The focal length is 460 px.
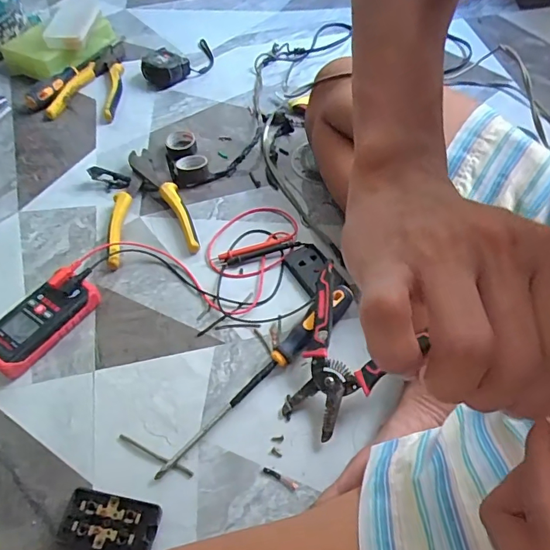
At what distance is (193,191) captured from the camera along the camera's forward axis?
620mm

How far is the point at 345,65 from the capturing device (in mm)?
544

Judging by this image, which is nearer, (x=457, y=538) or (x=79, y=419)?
(x=457, y=538)

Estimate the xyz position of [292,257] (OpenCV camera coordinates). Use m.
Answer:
(0.020, -0.021, 0.537)

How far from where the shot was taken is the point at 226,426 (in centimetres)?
43.3

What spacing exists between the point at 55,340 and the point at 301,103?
1.578 ft

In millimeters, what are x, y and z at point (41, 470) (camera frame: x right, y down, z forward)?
(-210, 176, 410)

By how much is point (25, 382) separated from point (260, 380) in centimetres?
23.6

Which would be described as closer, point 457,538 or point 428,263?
point 428,263

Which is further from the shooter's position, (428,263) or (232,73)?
(232,73)

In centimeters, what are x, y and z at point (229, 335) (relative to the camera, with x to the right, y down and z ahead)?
(-4.9, 6.5, 48.9)

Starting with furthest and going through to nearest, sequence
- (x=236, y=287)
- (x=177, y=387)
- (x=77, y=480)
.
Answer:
(x=236, y=287), (x=177, y=387), (x=77, y=480)

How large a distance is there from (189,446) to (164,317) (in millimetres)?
144

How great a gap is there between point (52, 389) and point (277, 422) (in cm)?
22.5

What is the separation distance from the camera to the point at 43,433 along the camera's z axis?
430 millimetres

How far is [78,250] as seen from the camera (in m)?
0.56

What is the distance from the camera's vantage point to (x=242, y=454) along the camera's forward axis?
41.6 cm

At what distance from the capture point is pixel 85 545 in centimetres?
36.3

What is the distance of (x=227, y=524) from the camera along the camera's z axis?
1.265 ft

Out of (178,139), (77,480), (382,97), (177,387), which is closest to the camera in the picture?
(382,97)

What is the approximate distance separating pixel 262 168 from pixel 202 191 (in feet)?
0.32

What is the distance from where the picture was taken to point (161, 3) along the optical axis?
0.91 meters

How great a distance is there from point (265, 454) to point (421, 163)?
30.2 centimetres
